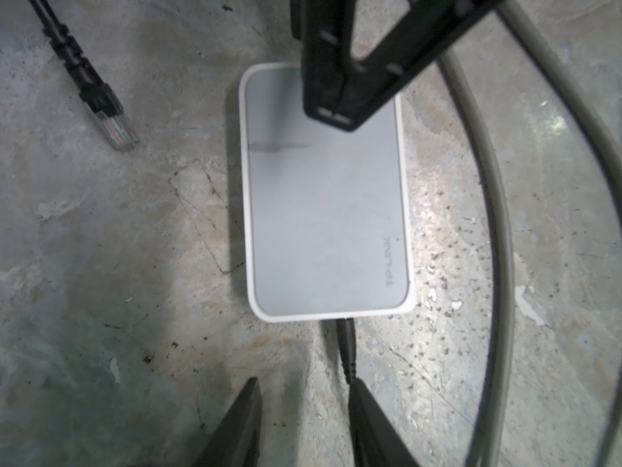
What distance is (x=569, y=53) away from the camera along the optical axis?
5.68 inches

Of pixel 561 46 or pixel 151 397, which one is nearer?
pixel 151 397

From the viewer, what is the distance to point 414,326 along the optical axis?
130 mm

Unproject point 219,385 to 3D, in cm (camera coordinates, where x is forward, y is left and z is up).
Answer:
(12.4, 4.5, -6.9)

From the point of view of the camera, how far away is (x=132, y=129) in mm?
130

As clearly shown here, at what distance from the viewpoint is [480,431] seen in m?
0.13

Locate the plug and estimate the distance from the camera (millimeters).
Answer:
[114,123], 127 millimeters

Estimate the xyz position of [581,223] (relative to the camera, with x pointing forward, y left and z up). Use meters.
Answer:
(0.138, -0.138, 0.005)

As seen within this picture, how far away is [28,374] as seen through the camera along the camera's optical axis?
0.12 meters

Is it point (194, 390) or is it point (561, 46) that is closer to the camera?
point (194, 390)

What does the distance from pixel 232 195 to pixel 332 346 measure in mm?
86

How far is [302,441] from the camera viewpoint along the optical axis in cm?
12.3

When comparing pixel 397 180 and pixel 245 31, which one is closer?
pixel 397 180

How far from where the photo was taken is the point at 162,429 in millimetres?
121

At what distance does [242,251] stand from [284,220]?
0.03m

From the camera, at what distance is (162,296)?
126 millimetres

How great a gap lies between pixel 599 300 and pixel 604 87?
4.08 inches

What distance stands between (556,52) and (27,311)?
0.30m

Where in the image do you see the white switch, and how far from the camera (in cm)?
(324, 202), 11.1 cm
